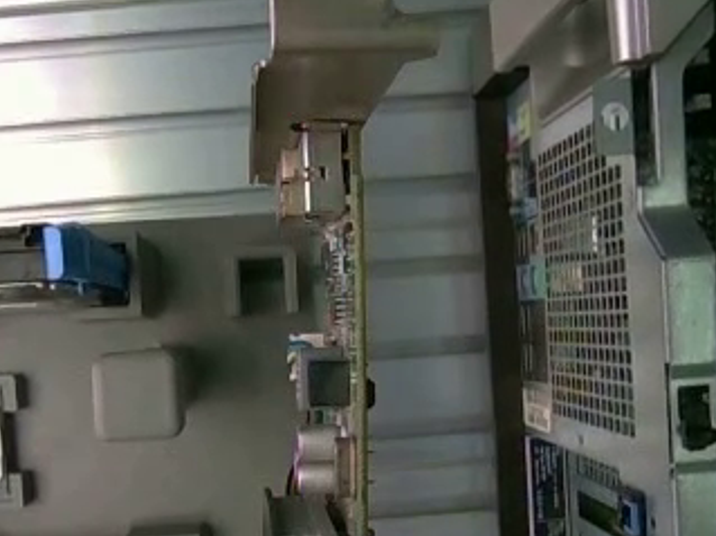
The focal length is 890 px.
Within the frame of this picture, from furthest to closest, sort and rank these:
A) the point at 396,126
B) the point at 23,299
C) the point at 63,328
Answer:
1. the point at 396,126
2. the point at 63,328
3. the point at 23,299

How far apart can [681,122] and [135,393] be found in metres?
0.20

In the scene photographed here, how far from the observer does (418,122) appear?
0.45 m

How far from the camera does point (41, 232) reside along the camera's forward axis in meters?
0.27

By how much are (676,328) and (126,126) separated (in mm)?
274

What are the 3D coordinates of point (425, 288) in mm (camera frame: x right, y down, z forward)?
(32, 11, 441)

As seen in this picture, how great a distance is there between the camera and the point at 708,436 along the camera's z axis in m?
0.28

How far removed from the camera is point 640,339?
295 millimetres

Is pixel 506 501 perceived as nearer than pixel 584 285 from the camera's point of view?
No

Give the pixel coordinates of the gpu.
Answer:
(342, 339)

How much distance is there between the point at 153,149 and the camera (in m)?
0.43

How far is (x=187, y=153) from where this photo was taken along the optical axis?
43.5 cm

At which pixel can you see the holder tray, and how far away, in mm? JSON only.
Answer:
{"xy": [70, 498], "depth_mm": 411}

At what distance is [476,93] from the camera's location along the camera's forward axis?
42.9 centimetres

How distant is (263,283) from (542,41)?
153 millimetres

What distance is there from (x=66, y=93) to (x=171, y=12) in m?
0.06

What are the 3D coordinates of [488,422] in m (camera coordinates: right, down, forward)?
(0.064, 0.077, 0.439)

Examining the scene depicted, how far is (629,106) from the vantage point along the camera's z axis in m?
0.30

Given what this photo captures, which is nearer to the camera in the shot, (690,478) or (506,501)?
(690,478)
